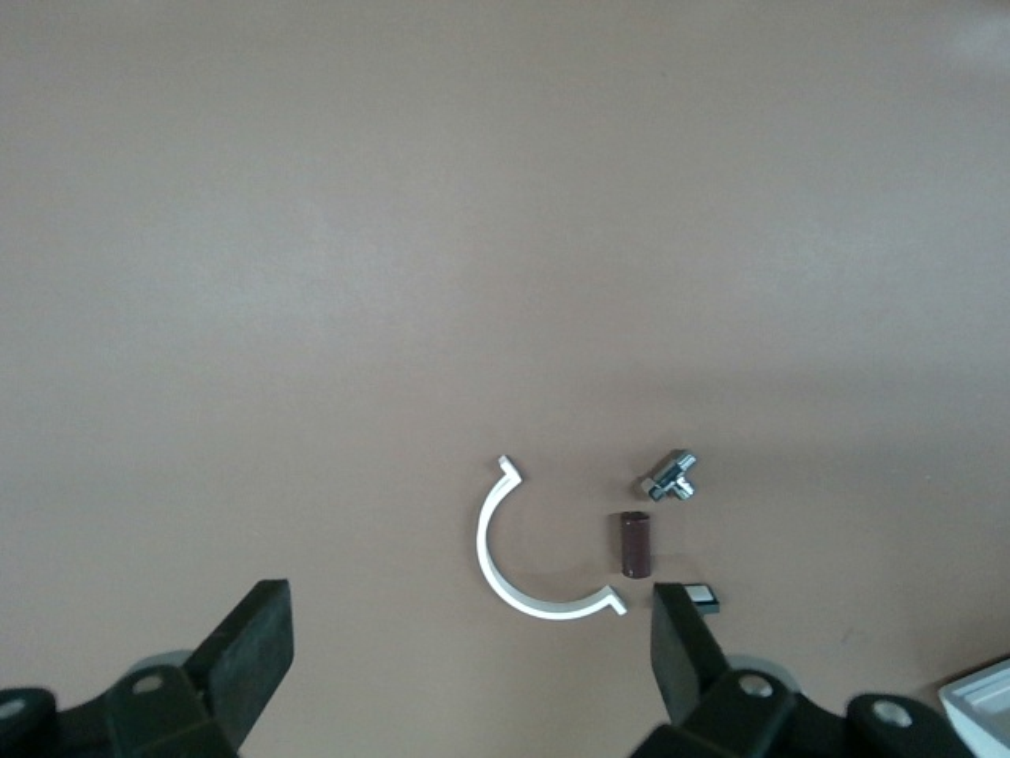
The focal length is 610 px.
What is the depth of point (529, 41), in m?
0.580
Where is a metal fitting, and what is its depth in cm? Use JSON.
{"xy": [671, 476], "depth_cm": 60.3}
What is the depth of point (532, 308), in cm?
60.6
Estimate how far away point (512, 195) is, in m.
0.595
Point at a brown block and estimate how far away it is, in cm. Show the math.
Position in the image: (633, 540)
Opposite edges: (635, 512), (635, 578)
Size in pixels = 578 - 512 = 66 px
Real size ≈ 6.6 cm
Depth = focal length * real size / size in pixels = 610 * 6.6 / 66 = 61.0 cm
